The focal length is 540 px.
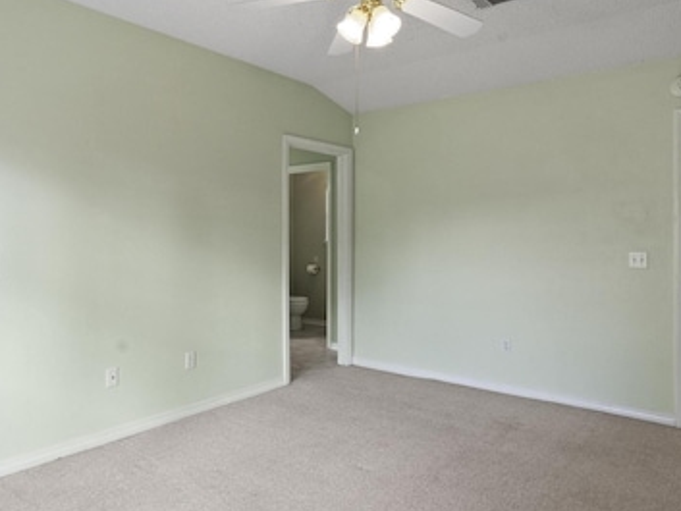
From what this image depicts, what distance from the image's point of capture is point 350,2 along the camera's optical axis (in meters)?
3.00

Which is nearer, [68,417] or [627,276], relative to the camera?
[68,417]

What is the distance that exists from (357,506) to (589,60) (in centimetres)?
322

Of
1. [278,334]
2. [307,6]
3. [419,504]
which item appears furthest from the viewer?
[278,334]

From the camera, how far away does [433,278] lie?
478 centimetres

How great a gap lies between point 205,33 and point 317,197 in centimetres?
421

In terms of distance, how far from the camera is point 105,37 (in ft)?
10.5

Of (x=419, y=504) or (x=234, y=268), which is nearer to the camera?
(x=419, y=504)

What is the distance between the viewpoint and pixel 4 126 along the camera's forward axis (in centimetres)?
279

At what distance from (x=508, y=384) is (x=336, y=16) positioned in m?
3.04

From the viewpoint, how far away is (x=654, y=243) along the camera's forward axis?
3699mm

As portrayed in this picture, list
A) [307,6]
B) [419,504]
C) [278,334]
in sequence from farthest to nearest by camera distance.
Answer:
[278,334] > [307,6] > [419,504]

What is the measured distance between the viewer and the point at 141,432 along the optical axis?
3470mm

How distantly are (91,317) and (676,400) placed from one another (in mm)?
3731

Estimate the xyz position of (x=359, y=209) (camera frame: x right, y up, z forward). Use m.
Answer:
(0.18, 0.46, 5.21)

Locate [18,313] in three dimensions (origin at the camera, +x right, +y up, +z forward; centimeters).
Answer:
(-172, -30, 290)

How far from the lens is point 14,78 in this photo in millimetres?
2822

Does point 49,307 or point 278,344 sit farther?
point 278,344

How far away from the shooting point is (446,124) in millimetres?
4615

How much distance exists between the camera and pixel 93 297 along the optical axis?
127 inches

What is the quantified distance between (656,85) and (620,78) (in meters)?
0.24

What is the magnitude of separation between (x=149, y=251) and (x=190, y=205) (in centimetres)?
44

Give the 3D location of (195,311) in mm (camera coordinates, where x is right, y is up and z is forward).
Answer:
(-1013, -381, 3814)
